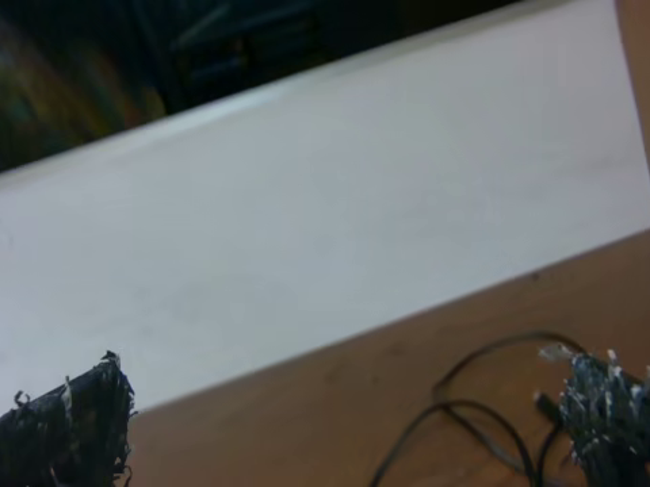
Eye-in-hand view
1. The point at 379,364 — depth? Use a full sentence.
The range from the camera to the point at 379,364 is 554 mm.
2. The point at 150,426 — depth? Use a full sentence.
The range from the camera to the point at 150,426 is 595 mm.
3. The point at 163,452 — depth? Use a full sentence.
The range from the camera to the point at 163,452 is 527 mm.
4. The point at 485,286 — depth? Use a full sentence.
The range from the camera to the point at 485,286 is 648 mm.
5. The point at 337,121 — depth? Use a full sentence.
The range from the camera to the point at 337,121 is 577 mm.
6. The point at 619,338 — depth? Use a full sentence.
The range from the camera to the point at 619,338 is 448 mm.
